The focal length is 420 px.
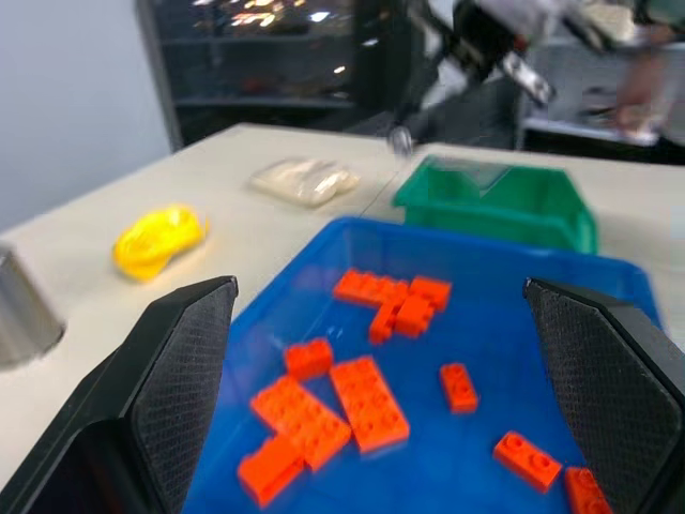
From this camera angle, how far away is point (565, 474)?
0.22 meters

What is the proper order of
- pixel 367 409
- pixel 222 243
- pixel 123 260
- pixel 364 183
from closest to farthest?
pixel 367 409 < pixel 123 260 < pixel 222 243 < pixel 364 183

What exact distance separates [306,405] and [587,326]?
8.29 inches

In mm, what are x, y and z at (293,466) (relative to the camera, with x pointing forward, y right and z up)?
(230, -26, -114)

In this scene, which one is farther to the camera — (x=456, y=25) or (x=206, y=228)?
(x=206, y=228)

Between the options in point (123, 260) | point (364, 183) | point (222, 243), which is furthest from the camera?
point (364, 183)

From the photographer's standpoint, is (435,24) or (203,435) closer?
(203,435)

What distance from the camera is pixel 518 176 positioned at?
1.419ft

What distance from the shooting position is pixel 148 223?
0.41 m

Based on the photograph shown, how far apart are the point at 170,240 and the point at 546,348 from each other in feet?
1.29

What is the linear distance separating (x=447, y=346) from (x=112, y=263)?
0.36 meters

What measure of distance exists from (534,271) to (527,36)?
0.530 feet

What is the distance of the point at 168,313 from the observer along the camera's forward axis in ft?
0.24

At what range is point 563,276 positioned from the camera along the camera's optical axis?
30.9cm

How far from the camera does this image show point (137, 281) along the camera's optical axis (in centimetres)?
42.1

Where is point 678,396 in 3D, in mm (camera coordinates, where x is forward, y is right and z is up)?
(57, 46, -19)

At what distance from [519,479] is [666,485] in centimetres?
19.4

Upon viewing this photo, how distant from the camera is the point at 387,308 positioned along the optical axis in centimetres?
33.0

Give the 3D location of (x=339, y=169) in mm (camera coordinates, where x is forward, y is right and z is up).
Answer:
(570, -3, 121)

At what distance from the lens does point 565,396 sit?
0.271ft

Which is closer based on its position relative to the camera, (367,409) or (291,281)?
(367,409)

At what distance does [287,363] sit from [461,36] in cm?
25.3

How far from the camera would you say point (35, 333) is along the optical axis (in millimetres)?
332
